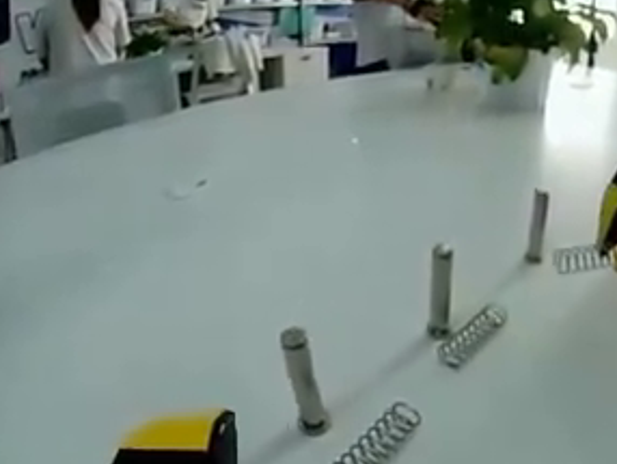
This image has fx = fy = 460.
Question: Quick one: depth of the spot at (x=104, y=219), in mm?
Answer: 505

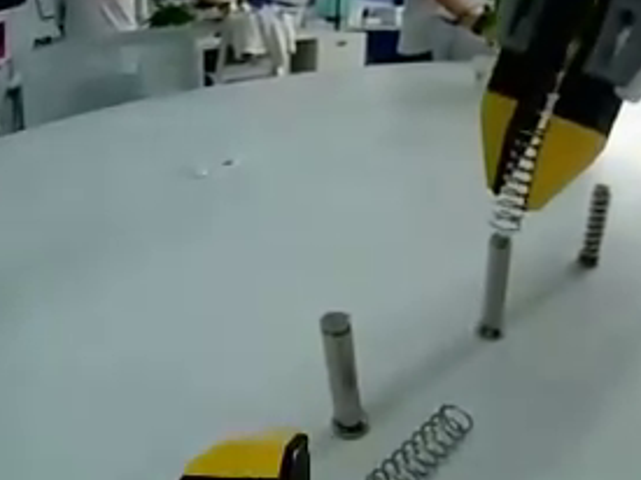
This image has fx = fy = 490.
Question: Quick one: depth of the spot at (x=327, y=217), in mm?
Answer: 424

